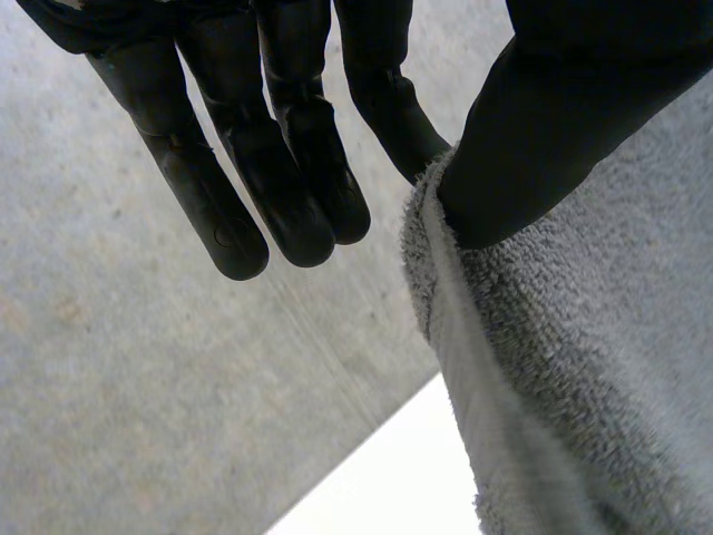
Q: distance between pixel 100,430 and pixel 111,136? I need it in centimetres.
About 39.7 centimetres.

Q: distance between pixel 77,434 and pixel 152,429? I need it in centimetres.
About 8.7 centimetres.

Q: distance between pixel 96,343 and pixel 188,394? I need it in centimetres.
About 13.7 centimetres.

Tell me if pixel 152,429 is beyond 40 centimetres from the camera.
Yep.

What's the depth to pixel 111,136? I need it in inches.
About 23.8 inches.

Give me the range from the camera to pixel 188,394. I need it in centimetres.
About 60.7 centimetres.

